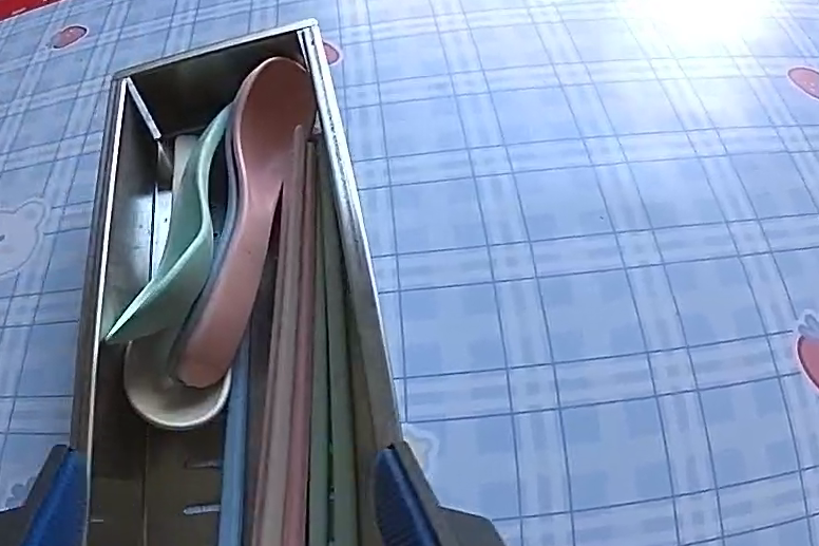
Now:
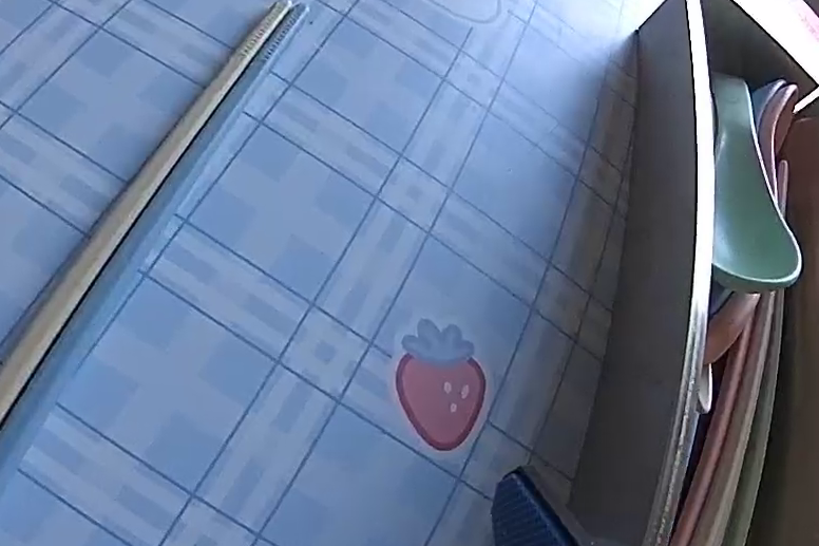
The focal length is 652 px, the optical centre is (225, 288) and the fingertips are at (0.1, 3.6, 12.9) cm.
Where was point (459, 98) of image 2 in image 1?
[13, 332]
